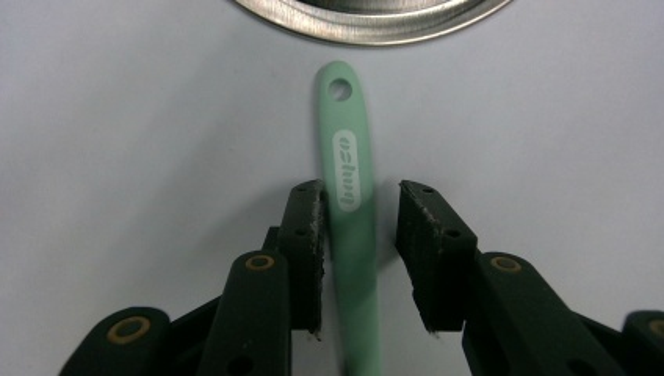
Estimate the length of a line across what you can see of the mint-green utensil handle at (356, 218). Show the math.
Actual size ~ 1.4 cm
Edge pixels: (330, 220), (372, 217)
Size in pixels = sqrt((372 - 330)**2 + (220 - 217)**2) = 42 px
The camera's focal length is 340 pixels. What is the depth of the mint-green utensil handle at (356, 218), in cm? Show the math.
Distance = focal length * actual size / size in pixels = 340 * 1.4 / 42 = 11.3 cm
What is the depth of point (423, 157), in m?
0.115
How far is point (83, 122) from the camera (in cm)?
11.3
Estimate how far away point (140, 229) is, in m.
0.116
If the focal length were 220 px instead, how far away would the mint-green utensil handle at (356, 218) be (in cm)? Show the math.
Distance = focal length * actual size / size in pixels = 220 * 1.4 / 42 = 7.3 cm
